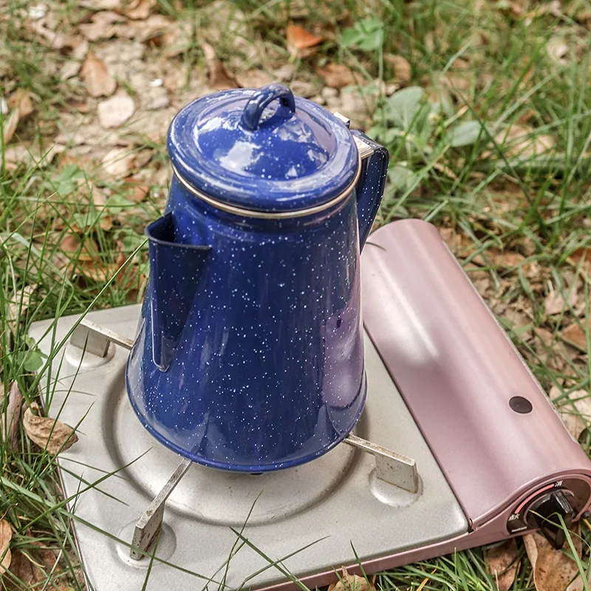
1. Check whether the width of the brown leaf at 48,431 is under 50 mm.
Yes.
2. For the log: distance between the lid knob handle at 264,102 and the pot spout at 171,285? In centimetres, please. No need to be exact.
11 cm
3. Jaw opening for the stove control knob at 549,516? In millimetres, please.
It's about 38 mm across.
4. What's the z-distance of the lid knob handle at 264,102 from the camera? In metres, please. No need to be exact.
The depth is 0.65 m.
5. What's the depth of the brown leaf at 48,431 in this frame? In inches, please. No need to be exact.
I'd say 32 in.
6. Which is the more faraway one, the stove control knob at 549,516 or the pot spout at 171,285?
It's the stove control knob.
